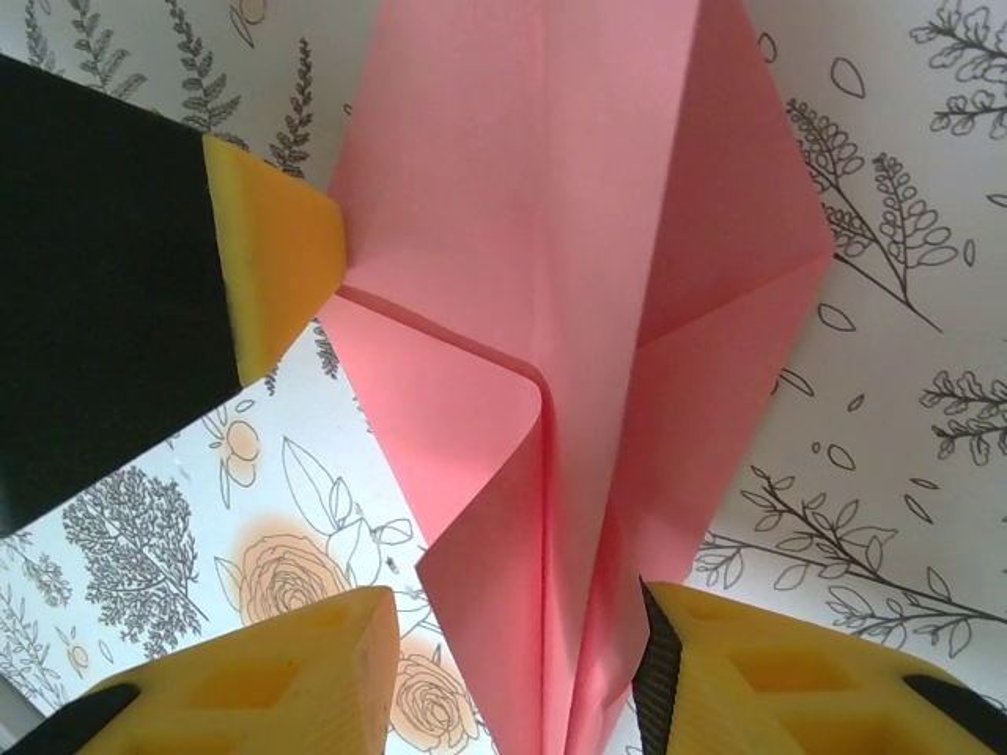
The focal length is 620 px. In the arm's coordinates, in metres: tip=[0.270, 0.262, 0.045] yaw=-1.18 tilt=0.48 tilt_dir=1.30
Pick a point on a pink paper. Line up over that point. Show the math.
Pink paper: at (546, 255)
Where the gripper would land: (546, 571)
Offset right in the image ~ -0.004 m
Offset up in the image ~ 0.054 m
Image right, in the arm's axes = (cos(yaw), sin(yaw)) = (cos(-1.18), sin(-1.18)) = (0.381, -0.925)
Image up, in the arm's axes = (-sin(yaw), cos(yaw)) = (0.925, 0.381)
Move = offset right * image right + offset up * image up = -0.004 * (0.381, -0.925) + 0.054 * (0.925, 0.381) = (0.048, 0.024) m
Goal = tip + move = (0.270, 0.262) + (0.048, 0.024) = (0.318, 0.286) m
Distance to move = sqrt(0.048**2 + 0.024**2) = 0.054 m
Lined up to begin with (within 0.02 m)? 0.054 >= 0.02, so no
